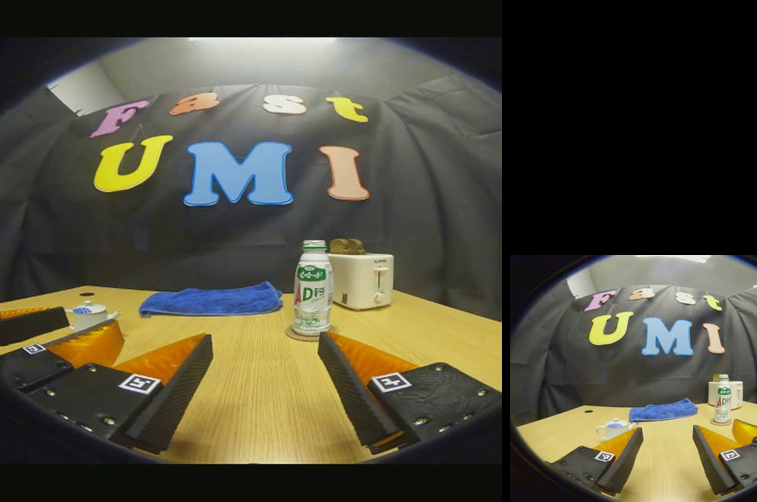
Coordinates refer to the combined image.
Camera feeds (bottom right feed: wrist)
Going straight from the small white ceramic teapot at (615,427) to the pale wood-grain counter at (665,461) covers 6.4 inches.
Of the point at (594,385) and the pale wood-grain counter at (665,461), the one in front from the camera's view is the pale wood-grain counter at (665,461).
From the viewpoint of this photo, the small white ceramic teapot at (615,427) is 10.9 inches away.
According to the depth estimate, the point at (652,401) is 28.3 inches from the camera.
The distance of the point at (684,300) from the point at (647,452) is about 46.8 inches.
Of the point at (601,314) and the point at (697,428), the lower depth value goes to the point at (697,428).
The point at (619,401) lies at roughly 30.0 inches from the camera.
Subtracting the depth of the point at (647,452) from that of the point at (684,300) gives 17.7 inches.
